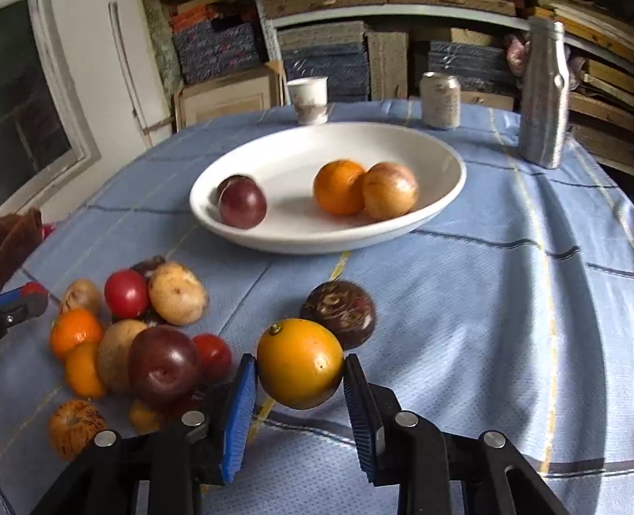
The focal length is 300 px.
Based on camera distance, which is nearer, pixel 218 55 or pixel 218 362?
pixel 218 362

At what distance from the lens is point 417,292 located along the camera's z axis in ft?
0.601

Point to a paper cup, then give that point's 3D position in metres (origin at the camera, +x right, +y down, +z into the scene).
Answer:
[308, 93], at (-0.011, -0.284, 0.466)

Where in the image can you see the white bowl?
[446,184]

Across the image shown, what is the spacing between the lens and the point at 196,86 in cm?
132.6

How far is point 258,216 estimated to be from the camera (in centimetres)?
23.6

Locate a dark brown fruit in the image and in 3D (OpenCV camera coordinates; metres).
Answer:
(339, 313), at (0.012, 0.029, 0.154)

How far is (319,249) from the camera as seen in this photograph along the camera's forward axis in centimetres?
19.2

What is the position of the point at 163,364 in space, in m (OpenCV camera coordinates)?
(-0.065, 0.044, 0.110)

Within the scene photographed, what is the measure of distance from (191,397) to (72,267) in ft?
0.979

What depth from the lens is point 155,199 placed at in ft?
1.207

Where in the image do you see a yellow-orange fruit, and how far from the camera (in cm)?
[300, 362], 10.5 cm

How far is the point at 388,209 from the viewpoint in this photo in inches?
8.09

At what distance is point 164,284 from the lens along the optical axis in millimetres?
167

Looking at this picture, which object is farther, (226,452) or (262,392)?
(262,392)

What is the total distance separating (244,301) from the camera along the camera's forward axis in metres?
0.197

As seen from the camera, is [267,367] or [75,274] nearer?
[267,367]

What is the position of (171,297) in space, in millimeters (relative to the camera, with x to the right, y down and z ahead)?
(-87, 23, 164)

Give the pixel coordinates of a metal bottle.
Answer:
(544,96)

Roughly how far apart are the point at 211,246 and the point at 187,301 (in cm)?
9.3

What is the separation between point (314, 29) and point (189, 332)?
1.412m

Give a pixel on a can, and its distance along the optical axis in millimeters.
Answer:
(441, 101), 393 millimeters

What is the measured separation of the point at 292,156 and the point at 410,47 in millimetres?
1173
